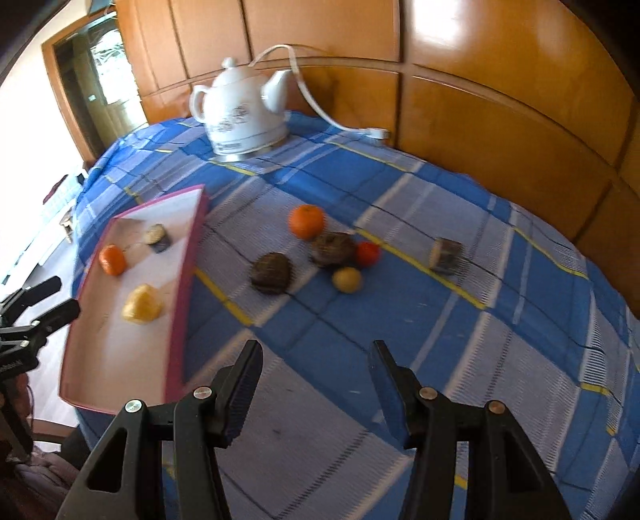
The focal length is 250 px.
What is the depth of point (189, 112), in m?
0.730
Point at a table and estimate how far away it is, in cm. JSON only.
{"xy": [500, 320], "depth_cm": 19.6}
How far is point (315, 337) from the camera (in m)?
0.208
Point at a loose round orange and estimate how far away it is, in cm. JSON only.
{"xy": [305, 221], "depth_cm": 24.7}
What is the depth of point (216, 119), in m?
0.333
